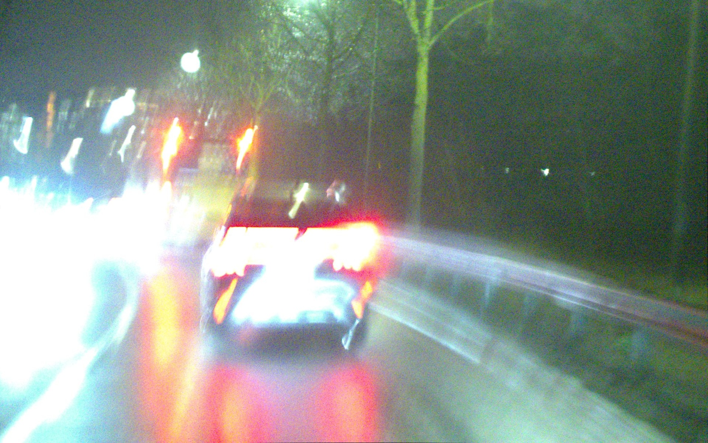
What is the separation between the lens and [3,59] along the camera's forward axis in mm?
46659

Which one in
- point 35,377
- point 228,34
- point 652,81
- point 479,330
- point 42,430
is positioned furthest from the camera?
point 228,34

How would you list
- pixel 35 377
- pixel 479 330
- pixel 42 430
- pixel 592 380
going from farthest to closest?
pixel 479 330, pixel 35 377, pixel 592 380, pixel 42 430

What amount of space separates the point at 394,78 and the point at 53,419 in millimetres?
26471

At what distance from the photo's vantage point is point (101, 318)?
51.5 feet

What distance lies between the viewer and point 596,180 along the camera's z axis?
3851 centimetres

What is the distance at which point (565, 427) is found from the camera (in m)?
8.47

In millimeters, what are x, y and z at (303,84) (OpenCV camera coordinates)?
(-1397, -3811, 36717)

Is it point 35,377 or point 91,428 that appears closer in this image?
point 91,428

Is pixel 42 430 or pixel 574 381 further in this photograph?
pixel 574 381

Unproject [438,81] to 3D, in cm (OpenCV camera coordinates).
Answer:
(174, -268, 2517)

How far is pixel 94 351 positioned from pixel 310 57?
25906mm

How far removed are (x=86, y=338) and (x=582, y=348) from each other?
5.23 m

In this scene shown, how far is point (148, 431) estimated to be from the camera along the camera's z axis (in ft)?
27.1

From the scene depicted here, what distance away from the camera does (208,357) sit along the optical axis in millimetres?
12203

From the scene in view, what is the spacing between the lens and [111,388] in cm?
1001

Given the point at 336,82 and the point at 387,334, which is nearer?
the point at 387,334

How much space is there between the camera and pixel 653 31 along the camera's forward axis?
42610mm

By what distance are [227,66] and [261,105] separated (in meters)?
2.14

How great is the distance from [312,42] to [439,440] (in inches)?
1152

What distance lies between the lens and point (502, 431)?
8292 mm

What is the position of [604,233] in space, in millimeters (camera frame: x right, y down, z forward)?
(7775, 504, 38774)

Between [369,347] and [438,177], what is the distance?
1298 cm
